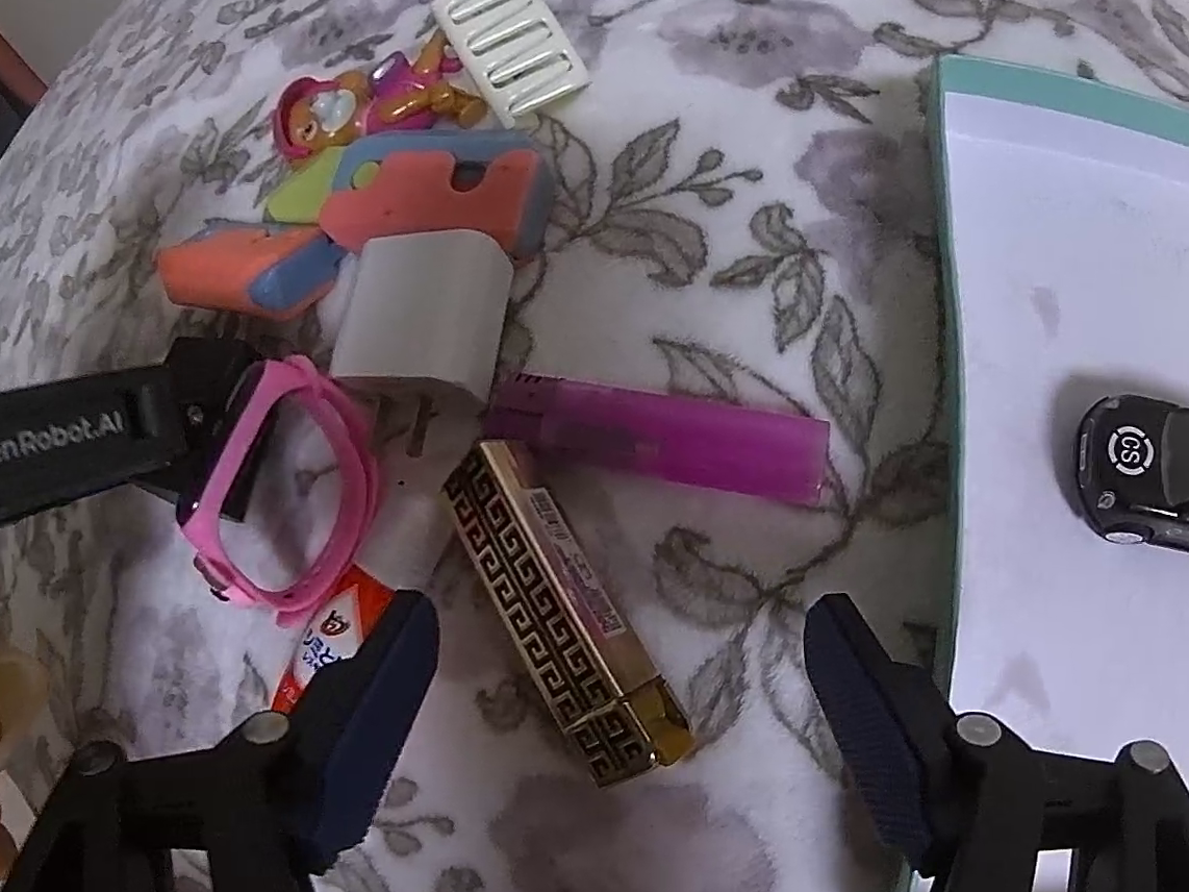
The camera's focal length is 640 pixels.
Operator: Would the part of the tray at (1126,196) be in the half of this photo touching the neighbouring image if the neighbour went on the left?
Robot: no
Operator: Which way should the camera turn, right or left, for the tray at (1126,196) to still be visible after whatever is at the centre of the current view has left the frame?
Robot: right
